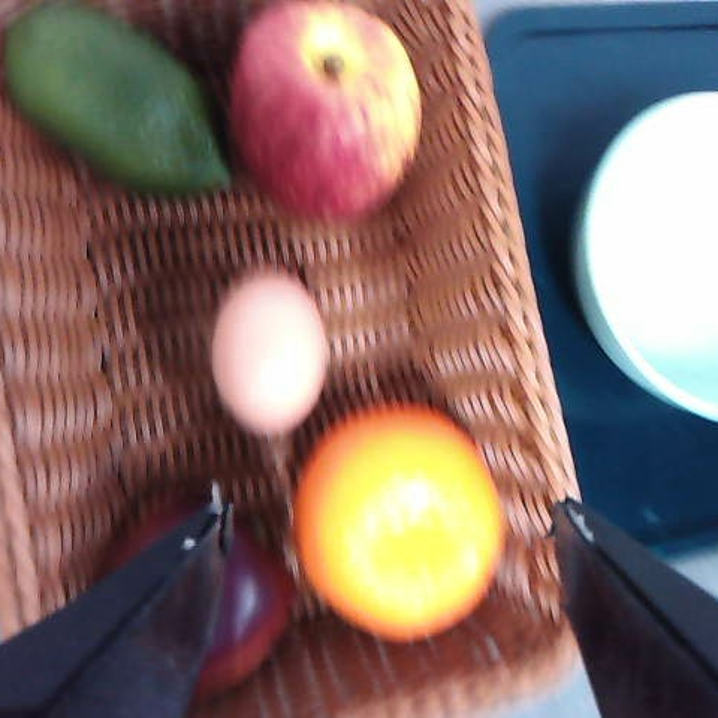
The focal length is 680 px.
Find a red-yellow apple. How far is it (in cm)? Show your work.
Position in the image: (325, 90)
Opposite edges: (231, 109), (419, 109)
Apparent span = 419 − 231 = 188 px
Real span ≈ 6.7 cm
Distance = focal length × real span ÷ apparent span = 680 × 6.7 ÷ 188 = 24.2 cm
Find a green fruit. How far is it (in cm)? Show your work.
Position in the image: (91, 81)
Opposite edges: (83, 154), (159, 47)
Apparent span = √((159 − 83)² + (154 − 47)²) = 131 px
Real span ≈ 4.6 cm
Distance = focal length × real span ÷ apparent span = 680 × 4.6 ÷ 131 = 23.9 cm
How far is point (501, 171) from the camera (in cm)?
26.1
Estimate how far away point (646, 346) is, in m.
0.331
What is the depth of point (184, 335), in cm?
28.1
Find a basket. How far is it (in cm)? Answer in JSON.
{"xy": [86, 283], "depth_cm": 26.8}
